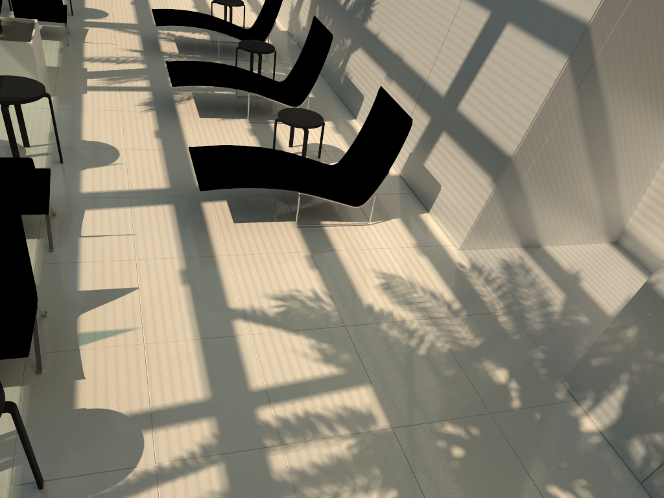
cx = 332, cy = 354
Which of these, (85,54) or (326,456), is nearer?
(326,456)

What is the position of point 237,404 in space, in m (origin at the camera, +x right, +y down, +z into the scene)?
(-0.68, 0.36, 4.04)

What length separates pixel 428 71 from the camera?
265 inches

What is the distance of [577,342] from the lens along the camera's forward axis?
5.16 meters

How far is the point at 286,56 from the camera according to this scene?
10.1 meters

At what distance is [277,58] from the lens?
32.5 feet

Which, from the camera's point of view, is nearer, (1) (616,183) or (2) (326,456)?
(2) (326,456)

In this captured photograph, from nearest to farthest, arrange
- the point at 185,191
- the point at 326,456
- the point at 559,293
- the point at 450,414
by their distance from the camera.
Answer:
the point at 326,456 → the point at 450,414 → the point at 559,293 → the point at 185,191

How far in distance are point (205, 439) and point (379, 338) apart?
5.76ft

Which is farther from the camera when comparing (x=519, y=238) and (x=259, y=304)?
(x=519, y=238)

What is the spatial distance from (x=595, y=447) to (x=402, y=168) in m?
4.34

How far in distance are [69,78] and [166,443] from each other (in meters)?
6.66

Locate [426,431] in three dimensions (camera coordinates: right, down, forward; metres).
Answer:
(0.69, 0.56, 4.11)

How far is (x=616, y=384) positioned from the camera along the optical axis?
4.26 meters

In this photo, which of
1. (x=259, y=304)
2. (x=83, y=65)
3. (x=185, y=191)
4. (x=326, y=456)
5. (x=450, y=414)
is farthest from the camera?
(x=83, y=65)

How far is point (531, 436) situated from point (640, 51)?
11.9ft

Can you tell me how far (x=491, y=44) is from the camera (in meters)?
5.77

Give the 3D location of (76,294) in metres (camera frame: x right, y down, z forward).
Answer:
(-2.10, -0.49, 4.65)

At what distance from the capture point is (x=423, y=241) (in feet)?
19.9

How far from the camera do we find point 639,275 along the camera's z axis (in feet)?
20.3

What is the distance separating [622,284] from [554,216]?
1.01 metres

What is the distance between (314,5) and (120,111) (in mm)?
4764

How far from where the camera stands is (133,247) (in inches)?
206
